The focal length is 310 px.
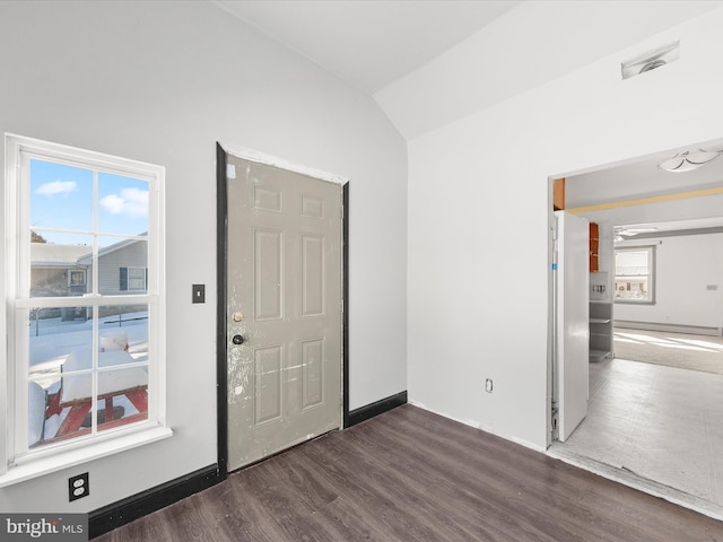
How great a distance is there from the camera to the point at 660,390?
393 cm

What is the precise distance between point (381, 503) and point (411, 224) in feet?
8.45

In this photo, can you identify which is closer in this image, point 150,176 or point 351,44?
point 150,176

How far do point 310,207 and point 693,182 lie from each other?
225 inches

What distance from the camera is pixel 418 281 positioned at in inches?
137

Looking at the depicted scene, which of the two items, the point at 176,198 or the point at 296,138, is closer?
the point at 176,198

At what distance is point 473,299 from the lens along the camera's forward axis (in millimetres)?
2998

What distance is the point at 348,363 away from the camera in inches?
117

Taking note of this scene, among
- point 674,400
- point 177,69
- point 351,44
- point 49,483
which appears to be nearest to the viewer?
point 49,483

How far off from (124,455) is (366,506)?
1.45 meters

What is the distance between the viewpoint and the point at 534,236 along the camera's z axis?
8.52 feet

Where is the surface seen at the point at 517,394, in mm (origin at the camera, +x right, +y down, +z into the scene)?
(1345, 1063, 2693)

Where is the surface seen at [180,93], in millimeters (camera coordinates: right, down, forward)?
(-1163, -1141, 2010)

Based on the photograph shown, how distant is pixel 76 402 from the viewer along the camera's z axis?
1.73 meters

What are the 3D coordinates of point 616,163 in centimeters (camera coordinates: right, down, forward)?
(184, -78, 226)

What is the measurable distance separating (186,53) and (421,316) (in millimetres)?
2974

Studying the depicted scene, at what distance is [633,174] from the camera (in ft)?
14.5

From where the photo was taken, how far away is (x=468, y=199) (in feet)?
9.98

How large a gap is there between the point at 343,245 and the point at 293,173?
78cm

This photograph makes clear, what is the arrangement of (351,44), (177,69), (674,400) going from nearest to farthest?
(177,69) < (351,44) < (674,400)

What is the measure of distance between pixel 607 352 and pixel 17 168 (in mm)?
7512

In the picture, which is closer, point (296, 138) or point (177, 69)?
point (177, 69)

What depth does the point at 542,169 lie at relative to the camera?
2.56m
